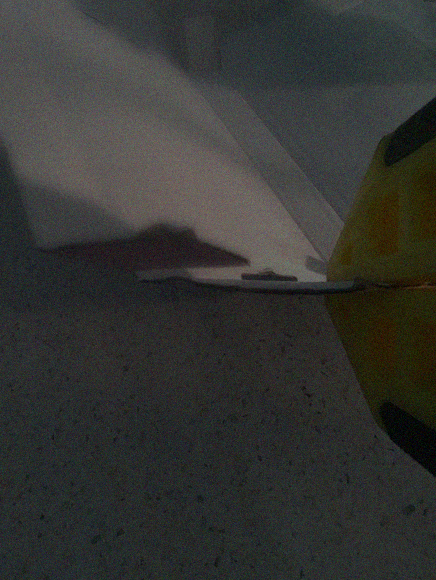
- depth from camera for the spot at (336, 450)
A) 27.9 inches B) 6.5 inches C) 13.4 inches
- B
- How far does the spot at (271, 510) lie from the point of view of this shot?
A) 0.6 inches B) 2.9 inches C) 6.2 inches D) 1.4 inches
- C
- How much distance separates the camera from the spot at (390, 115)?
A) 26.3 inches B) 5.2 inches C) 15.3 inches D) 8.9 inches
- D
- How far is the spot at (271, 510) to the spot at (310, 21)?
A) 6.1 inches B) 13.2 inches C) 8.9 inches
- B
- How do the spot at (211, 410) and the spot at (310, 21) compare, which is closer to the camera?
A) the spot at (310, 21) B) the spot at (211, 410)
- B
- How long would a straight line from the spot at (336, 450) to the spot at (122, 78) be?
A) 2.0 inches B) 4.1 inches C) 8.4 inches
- C
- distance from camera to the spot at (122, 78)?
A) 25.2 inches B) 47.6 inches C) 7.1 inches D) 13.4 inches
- C
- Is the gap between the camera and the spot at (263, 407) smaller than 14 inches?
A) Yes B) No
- A
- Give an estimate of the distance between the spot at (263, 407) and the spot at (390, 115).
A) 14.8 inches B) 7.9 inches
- B
